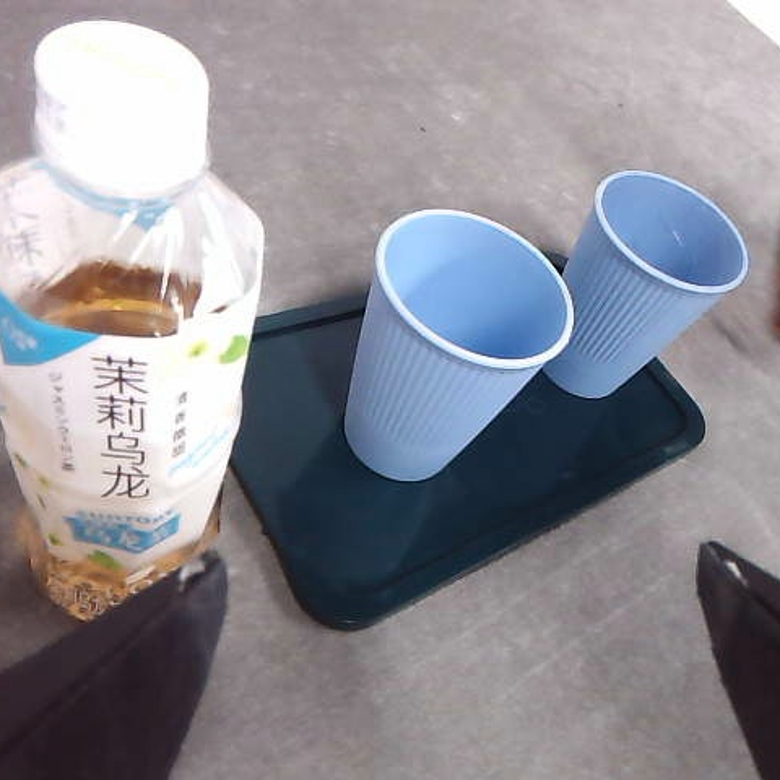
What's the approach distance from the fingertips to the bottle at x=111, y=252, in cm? 4.5 centimeters.
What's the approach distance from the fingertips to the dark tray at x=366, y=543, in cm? 17.9 centimeters.
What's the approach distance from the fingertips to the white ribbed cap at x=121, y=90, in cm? 4.0 centimeters.
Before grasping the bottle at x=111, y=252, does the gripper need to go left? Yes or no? Yes.
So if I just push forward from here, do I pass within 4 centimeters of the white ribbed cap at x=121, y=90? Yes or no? No.
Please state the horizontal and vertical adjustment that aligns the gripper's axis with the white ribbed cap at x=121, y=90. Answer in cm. Left 6.3 centimeters and up 7.5 centimeters.
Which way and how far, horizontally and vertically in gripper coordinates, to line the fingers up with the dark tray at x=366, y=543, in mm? Left 44 millimeters and down 107 millimeters.
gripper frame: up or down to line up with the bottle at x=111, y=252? Up.
